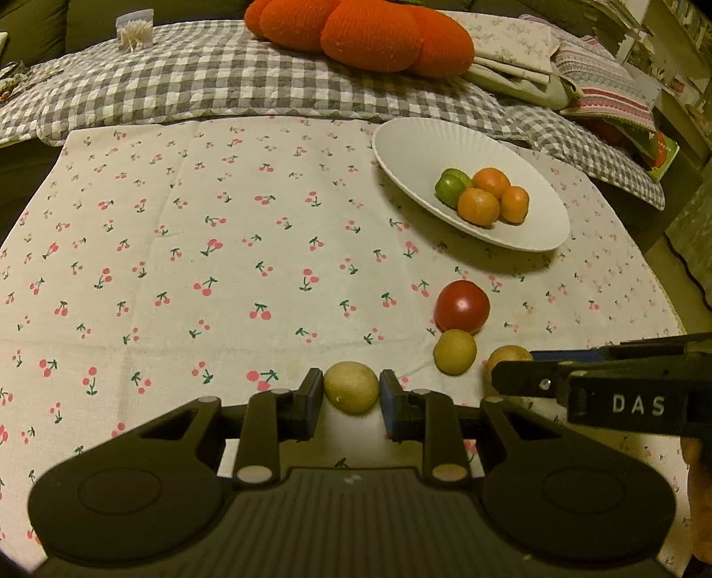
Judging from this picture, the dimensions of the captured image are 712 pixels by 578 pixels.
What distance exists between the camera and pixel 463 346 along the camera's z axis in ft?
0.621

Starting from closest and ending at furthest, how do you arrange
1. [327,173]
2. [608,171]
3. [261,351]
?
[261,351] < [327,173] < [608,171]

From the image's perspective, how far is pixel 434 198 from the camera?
29.0 cm

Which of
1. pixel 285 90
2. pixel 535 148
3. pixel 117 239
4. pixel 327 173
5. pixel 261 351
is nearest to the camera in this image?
pixel 261 351

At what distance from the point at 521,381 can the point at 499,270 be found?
5.69 inches

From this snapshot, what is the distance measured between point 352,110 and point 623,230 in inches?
17.14

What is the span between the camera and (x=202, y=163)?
0.281 meters

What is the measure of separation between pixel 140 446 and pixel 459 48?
1.711ft

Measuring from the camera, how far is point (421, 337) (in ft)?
0.699

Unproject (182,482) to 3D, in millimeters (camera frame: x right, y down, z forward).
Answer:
(-34, 37, 52)

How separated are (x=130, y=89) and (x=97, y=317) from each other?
1.022ft

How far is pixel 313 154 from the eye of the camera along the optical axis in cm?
30.7

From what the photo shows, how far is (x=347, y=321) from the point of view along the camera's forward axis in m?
0.210

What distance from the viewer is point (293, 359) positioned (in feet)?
0.621

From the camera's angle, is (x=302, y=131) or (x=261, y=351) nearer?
(x=261, y=351)

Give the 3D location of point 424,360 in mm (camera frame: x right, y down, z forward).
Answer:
(46, 39, 203)

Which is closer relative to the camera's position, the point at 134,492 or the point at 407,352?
the point at 134,492

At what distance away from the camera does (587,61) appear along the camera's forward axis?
0.465 meters

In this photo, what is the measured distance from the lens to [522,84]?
19.34 inches

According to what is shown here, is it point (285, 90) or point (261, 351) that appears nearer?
point (261, 351)

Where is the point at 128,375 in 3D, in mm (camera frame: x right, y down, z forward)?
(-131, 45, 159)

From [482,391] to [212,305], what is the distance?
0.182 meters

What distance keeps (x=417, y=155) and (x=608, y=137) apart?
0.672 m
